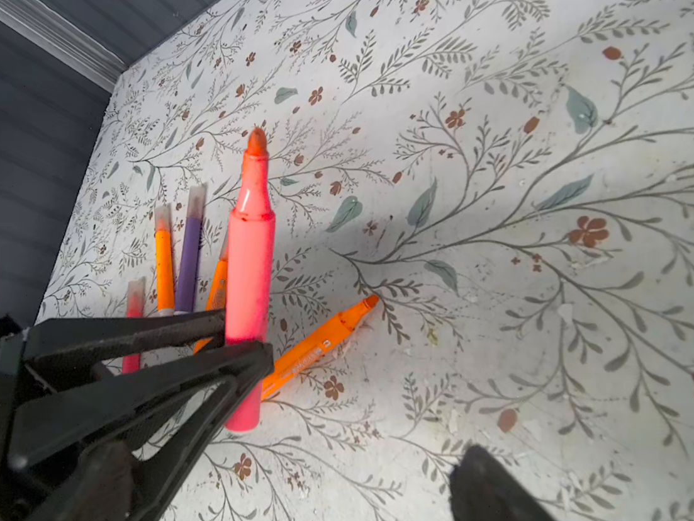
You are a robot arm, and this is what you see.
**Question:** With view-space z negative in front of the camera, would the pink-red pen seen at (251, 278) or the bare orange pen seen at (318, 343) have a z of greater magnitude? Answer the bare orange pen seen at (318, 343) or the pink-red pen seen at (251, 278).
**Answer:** The bare orange pen.

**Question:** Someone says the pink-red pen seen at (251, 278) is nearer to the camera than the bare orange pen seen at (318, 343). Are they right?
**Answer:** Yes.

